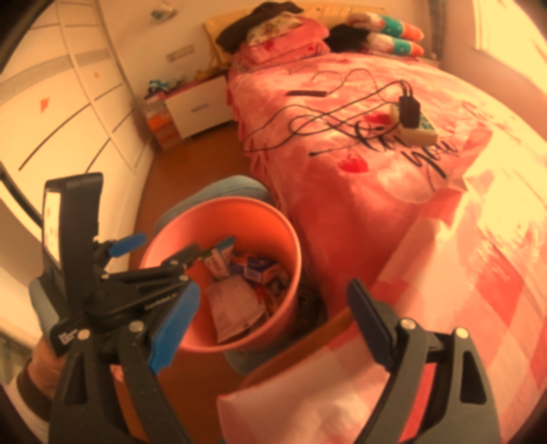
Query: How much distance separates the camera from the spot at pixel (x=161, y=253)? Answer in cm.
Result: 27.4 cm
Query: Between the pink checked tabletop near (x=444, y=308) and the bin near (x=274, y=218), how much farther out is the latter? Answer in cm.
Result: 17.7 cm
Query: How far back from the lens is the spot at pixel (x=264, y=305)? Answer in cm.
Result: 31.1 cm
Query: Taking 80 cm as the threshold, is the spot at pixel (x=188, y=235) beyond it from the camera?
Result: Nope
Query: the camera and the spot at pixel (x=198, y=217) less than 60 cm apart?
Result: Yep
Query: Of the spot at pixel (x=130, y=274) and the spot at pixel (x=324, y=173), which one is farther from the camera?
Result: The spot at pixel (x=324, y=173)
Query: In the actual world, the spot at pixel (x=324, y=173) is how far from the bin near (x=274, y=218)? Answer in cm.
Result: 13.1 cm
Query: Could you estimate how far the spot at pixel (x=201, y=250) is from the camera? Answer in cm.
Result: 33.9 cm
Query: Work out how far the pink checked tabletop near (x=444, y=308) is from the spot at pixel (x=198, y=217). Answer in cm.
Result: 31.3 cm
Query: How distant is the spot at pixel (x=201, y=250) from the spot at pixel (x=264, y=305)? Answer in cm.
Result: 13.8 cm
